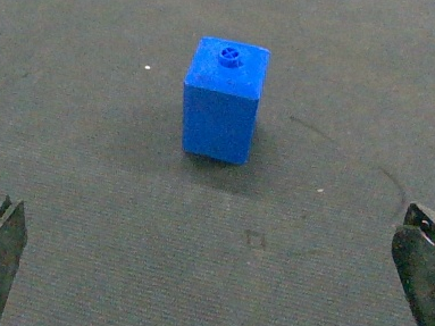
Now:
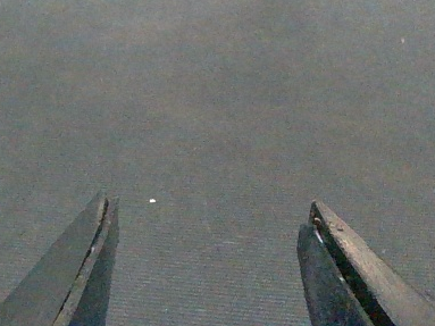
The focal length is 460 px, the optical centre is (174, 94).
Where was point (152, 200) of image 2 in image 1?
[147, 67]
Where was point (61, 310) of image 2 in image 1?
on the gripper
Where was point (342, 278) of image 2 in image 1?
on the gripper
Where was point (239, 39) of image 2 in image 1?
out of view
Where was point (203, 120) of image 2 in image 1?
[206, 15]
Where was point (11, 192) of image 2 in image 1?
[21, 44]
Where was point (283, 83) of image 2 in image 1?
out of view
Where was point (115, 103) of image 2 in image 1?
out of view
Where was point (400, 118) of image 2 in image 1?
[388, 38]
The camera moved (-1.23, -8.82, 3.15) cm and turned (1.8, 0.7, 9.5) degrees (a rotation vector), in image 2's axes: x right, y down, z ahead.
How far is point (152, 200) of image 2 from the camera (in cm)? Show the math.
Same point in image 1: (147, 67)
Lens distortion: small
Corrected for the turn = (147, 67) rotated by (-1.8, -0.7, -9.5) degrees = (139, 87)
Parallax in y = 87 - 200 = -113 px
Pixels from centre = 87 - 94 = -7 px
Depth = (focal length * move down - pixels from centre * move ahead) / parallax = (460 * (-8.82) - (-7) * 3.15) / (-113) = (-4057.2 - (-22.05)) / (-113) = -4035.15 / (-113) = 35.7 cm
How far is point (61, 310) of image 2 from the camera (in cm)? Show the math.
Same point in image 1: it moves with the camera, so can't triangulate
Estimated depth ~ 6.8 cm
